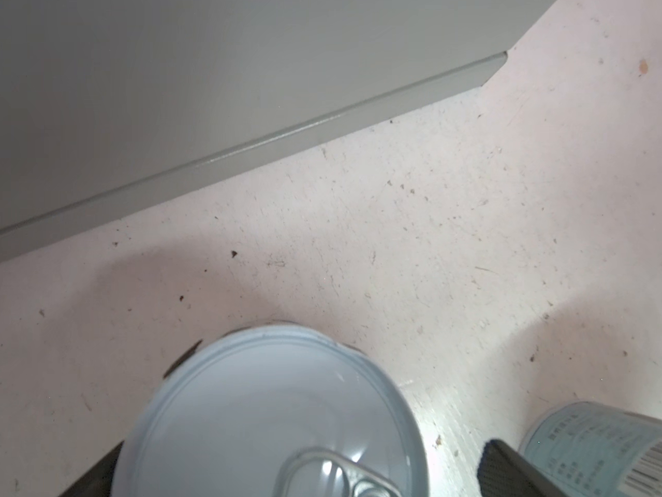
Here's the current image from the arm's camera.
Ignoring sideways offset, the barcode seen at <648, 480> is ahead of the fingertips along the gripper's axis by 6 mm.
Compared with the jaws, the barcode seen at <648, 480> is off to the right.
